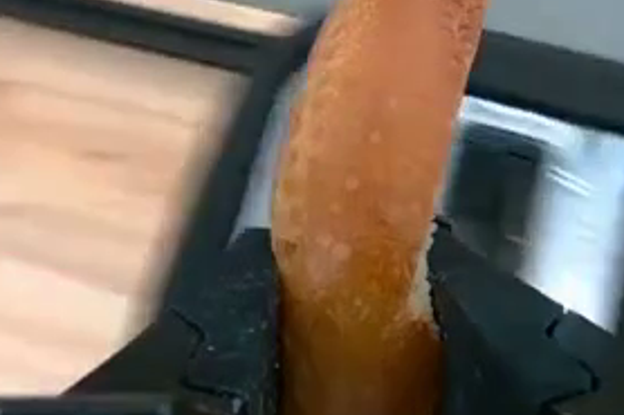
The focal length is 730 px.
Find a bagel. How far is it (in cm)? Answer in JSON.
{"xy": [362, 164], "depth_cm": 9.1}
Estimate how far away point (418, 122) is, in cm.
9.3
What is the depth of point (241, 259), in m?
0.090
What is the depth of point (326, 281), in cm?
8.6
